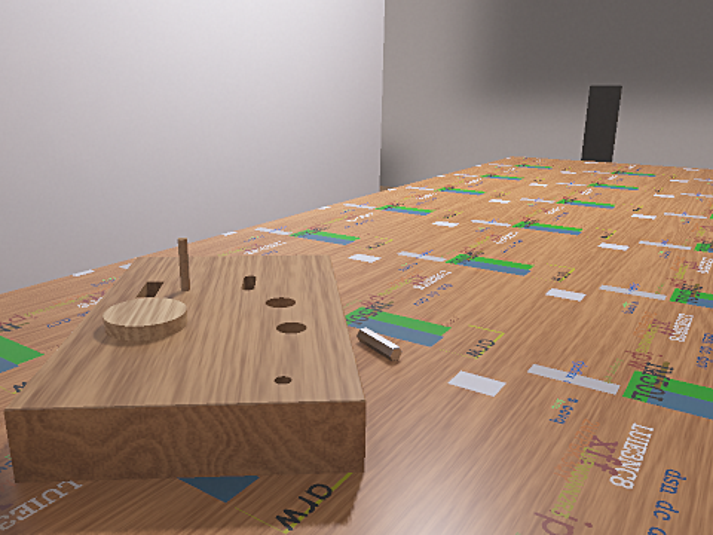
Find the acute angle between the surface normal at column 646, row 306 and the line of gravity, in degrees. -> 0
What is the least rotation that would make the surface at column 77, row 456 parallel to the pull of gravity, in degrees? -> 0
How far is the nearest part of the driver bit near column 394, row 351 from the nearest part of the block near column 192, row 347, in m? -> 0.01
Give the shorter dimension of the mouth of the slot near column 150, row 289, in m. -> 0.01
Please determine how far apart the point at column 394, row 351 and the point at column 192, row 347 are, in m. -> 0.11
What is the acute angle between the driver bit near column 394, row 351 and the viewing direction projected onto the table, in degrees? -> 34
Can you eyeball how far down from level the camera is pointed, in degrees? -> 16
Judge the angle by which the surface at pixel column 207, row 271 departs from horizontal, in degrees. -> 0
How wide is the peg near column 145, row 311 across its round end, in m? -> 0.04
